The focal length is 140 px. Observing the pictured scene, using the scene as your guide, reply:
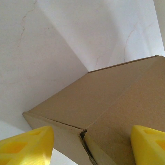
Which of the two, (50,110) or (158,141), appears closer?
(158,141)

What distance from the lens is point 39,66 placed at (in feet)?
0.757

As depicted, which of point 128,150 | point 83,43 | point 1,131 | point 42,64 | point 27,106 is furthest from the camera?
point 83,43

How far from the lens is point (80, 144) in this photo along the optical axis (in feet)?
0.314

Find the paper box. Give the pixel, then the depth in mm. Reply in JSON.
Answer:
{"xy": [116, 103], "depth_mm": 110}

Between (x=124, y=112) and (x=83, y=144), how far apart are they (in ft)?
0.129

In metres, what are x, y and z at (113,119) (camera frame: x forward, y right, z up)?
(0.100, 0.023, -0.027)

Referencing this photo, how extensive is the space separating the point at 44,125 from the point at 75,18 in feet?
0.747

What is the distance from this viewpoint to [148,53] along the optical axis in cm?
47.0

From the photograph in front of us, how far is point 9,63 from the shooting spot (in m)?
0.204

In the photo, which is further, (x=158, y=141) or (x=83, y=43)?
(x=83, y=43)

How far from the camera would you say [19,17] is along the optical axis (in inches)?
8.54

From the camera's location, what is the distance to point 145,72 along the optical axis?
14.2 cm

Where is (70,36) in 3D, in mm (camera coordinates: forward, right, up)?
(273, -24, 92)

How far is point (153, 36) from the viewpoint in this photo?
0.511 meters

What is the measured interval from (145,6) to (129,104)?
519mm

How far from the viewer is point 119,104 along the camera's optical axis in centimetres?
11.0

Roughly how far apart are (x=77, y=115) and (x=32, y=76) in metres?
0.136
